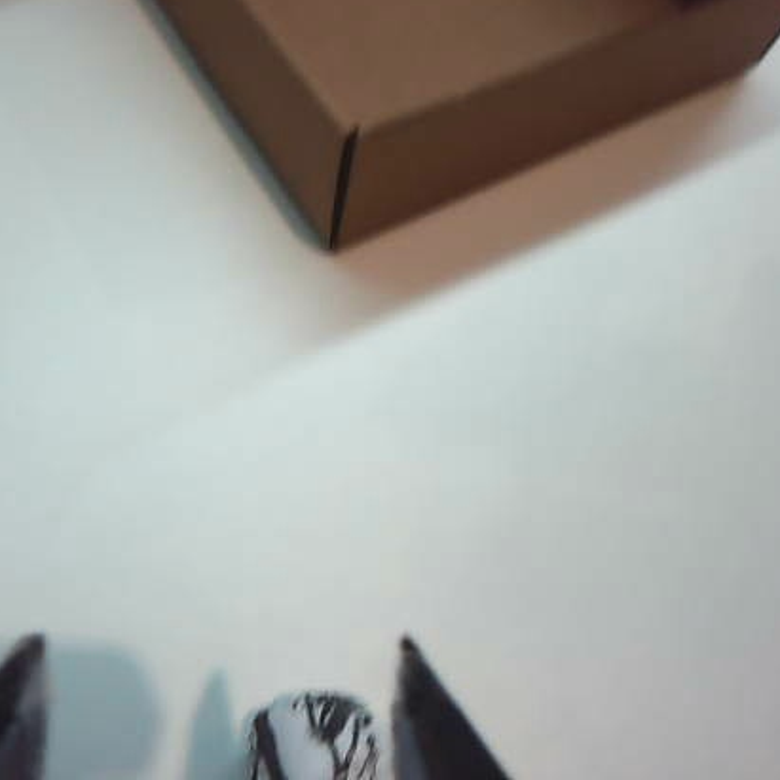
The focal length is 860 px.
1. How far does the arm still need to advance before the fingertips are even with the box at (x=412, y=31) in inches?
roughly 12.0 inches
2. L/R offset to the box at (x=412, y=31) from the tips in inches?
right: 2.0 inches
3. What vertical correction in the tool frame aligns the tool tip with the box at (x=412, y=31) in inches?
up: 0.5 inches
